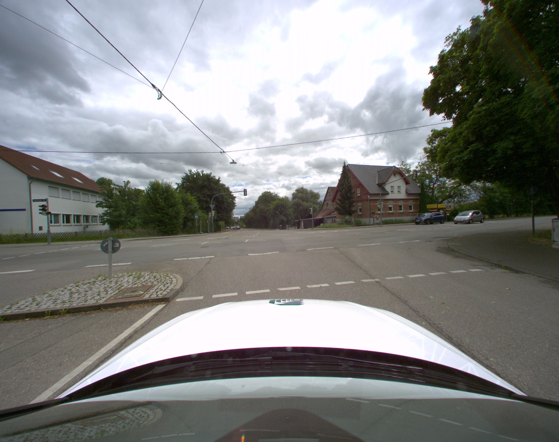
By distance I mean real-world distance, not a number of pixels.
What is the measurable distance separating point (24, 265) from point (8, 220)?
22394 mm

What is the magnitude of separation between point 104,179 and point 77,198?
43699mm

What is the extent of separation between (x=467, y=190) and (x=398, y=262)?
159ft

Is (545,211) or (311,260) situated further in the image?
(545,211)

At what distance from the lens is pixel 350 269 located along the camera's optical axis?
6.08 meters

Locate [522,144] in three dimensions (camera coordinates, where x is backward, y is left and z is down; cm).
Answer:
(-729, -832, -258)

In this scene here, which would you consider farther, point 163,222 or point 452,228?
point 163,222

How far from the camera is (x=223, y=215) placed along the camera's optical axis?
5049cm

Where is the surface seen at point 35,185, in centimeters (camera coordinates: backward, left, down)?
(-2337, 2766, -374)

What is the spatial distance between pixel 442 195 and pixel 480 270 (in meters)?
38.3

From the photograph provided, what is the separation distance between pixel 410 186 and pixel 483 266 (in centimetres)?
3346

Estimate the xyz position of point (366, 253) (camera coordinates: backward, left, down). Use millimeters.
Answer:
(-8545, -3396, 1371)

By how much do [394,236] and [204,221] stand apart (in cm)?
3526

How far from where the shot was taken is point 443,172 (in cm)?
1040

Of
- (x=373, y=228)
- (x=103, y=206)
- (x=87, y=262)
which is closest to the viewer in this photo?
(x=87, y=262)

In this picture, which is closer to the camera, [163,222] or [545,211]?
[163,222]

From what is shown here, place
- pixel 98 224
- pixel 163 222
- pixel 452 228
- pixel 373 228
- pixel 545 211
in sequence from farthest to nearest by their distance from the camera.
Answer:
pixel 545 211
pixel 98 224
pixel 163 222
pixel 373 228
pixel 452 228

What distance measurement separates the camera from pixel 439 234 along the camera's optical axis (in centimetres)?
1544

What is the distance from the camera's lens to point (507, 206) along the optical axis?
40.1 m

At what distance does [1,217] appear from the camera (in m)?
21.9

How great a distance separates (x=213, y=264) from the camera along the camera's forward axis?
7424mm

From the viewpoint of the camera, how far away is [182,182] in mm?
47590

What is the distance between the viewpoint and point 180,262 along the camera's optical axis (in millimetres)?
7858
